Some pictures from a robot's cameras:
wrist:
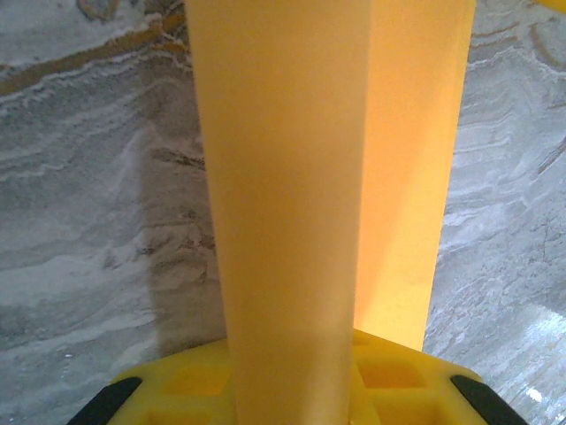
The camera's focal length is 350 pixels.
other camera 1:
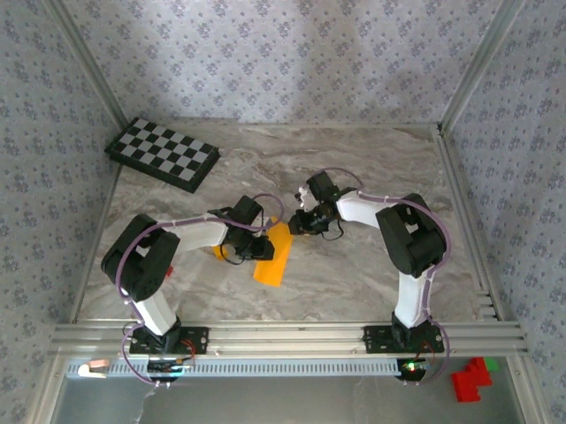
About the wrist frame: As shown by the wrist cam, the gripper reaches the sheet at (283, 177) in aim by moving up.
